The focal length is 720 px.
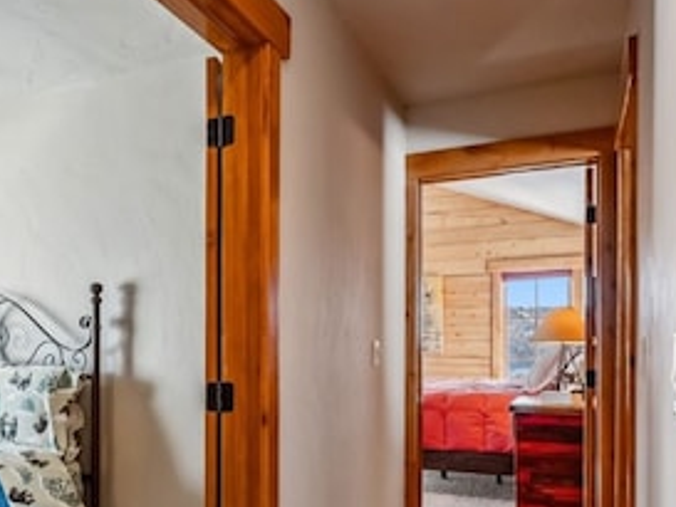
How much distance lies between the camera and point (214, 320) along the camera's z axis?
2.09 metres

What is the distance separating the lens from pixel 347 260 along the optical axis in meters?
2.87

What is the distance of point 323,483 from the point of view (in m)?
2.47

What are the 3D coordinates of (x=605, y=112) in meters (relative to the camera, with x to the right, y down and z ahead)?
(1.19, -0.62, 3.58)

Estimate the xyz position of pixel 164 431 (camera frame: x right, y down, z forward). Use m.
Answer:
(-0.80, 0.82, 3.15)

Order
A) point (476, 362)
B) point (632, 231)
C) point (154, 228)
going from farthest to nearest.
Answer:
1. point (476, 362)
2. point (154, 228)
3. point (632, 231)

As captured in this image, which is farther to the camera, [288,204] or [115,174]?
[115,174]

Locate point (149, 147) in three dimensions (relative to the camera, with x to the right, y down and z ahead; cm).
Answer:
(-89, -49, 335)

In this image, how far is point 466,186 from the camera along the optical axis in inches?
323

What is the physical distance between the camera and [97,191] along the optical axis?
3.42 meters

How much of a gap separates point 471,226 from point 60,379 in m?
6.44

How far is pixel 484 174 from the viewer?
3.83m

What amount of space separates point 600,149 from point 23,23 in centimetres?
259

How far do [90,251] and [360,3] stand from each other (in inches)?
65.9

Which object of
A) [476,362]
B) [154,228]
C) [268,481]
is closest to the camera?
[268,481]

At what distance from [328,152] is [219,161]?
0.64 m

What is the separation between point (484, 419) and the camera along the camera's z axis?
18.8 feet

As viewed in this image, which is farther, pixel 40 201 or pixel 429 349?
pixel 429 349

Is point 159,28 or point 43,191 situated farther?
point 43,191

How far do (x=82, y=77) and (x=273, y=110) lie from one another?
1722mm

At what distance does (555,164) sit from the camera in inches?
144

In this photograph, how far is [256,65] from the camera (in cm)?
212

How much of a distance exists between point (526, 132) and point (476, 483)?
11.1ft
